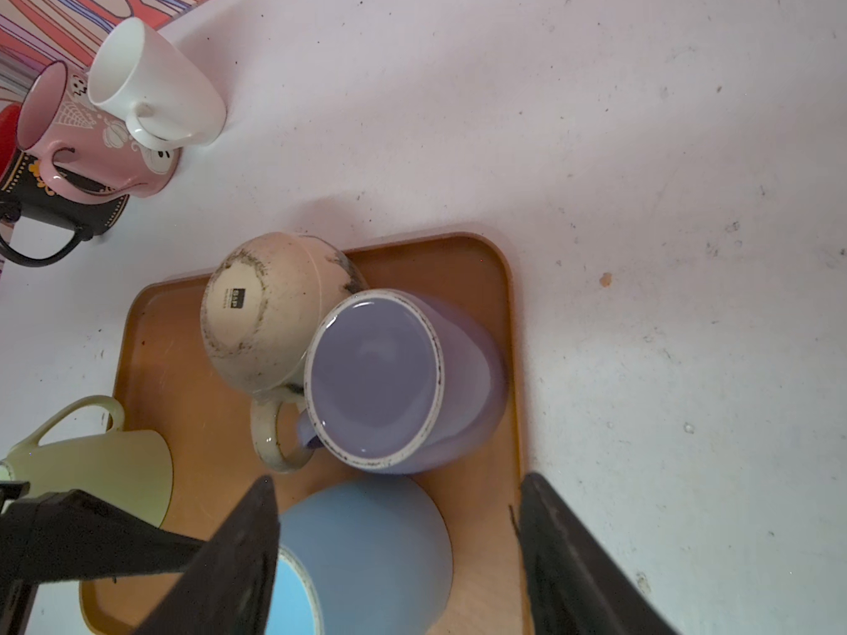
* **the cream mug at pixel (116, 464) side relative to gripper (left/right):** left
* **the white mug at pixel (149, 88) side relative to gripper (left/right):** left
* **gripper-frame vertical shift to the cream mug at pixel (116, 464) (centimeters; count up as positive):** -19.3
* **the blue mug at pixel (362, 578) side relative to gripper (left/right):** left
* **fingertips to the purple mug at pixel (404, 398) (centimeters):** 9.2
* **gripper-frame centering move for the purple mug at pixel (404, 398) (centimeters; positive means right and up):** 0.3, -4.8
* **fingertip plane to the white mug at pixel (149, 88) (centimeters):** 32.7
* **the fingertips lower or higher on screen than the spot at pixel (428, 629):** higher
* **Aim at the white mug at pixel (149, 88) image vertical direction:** up
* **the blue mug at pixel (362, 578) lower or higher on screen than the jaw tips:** lower
